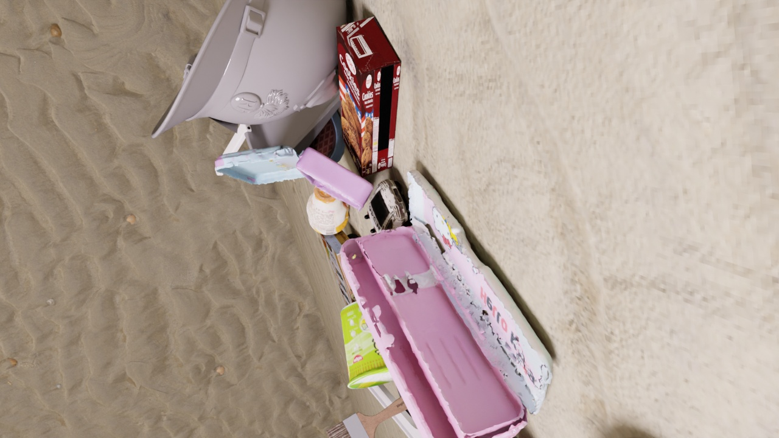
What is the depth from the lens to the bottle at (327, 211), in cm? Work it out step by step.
Opposite edges: (307, 202), (346, 224)
Physical span parallel to the image plane ≈ 6.8 cm
Span in the image = √((346 - 307)² + (224 - 202)²) = 45 px
Focal length ≈ 560 px
Depth = focal length × physical span / span in the image = 560 × 6.8 / 45 = 84.6 cm
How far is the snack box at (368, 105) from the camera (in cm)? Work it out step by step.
Opposite edges: (367, 18), (373, 172)
Physical span parallel to the image plane ≈ 13.3 cm
Span in the image = √((373 - 367)² + (172 - 18)²) = 154 px
Depth = focal length × physical span / span in the image = 560 × 13.3 / 154 = 48.4 cm
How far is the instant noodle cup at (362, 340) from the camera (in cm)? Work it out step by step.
Opposite edges: (344, 307), (379, 385)
Physical span parallel to the image plane ≈ 12.2 cm
Span in the image = √((379 - 344)² + (385 - 307)²) = 85 px
Depth = focal length × physical span / span in the image = 560 × 12.2 / 85 = 80.4 cm
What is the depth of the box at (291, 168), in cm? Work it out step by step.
Opposite edges: (220, 155), (371, 191)
Physical span parallel to the image plane ≈ 16.5 cm
Span in the image = √((371 - 220)² + (191 - 155)²) = 155 px
Depth = focal length × physical span / span in the image = 560 × 16.5 / 155 = 59.6 cm
